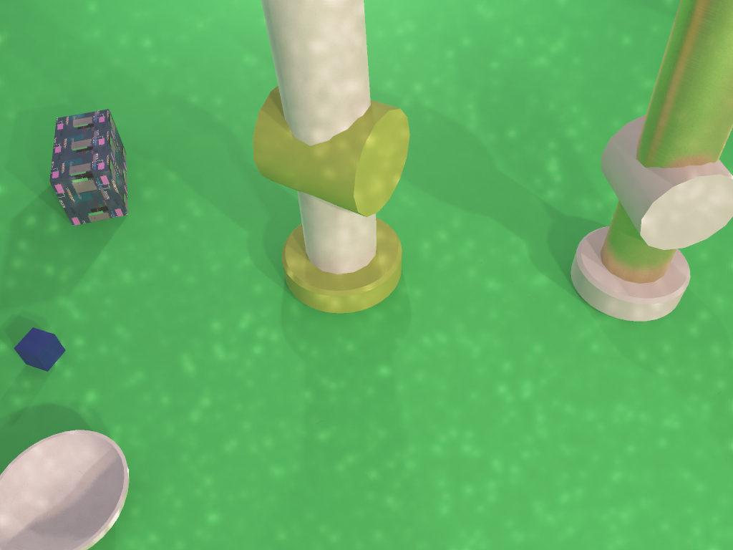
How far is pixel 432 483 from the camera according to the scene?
1.691ft

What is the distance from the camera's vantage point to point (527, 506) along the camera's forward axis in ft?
1.639

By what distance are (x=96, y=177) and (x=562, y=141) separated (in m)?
0.596

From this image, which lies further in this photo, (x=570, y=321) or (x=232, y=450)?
(x=570, y=321)

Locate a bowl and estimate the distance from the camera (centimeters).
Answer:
(62,493), 51.5 centimeters

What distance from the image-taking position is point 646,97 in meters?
0.901

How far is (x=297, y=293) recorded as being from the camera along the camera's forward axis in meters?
0.646

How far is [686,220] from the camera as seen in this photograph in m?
0.531

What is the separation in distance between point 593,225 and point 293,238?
1.150 ft

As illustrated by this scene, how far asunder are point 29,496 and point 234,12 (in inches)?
36.09

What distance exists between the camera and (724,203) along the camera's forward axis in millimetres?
520

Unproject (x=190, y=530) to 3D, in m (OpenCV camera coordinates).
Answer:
(-0.142, 0.206, 0.495)

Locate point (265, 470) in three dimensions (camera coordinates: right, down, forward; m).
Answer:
(-0.087, 0.168, 0.528)

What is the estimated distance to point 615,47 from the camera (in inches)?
39.46

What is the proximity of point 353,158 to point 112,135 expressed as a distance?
0.420 m

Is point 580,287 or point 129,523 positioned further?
point 580,287

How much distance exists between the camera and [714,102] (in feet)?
1.513
